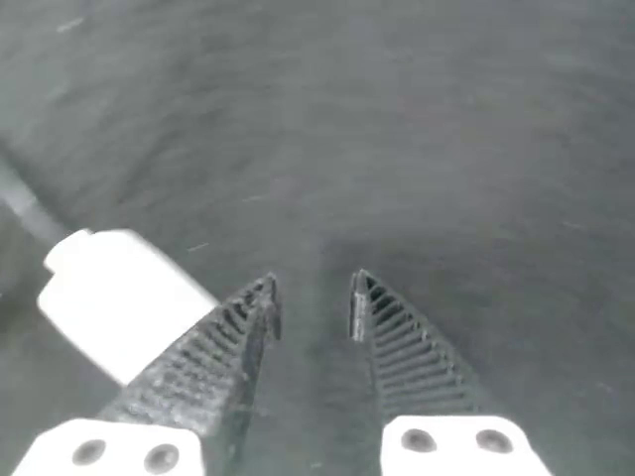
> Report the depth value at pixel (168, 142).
147 mm
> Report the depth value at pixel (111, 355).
137 mm
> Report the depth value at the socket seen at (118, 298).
138 mm
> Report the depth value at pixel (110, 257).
141 mm
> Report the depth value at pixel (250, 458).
145 mm
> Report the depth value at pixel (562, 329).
132 mm
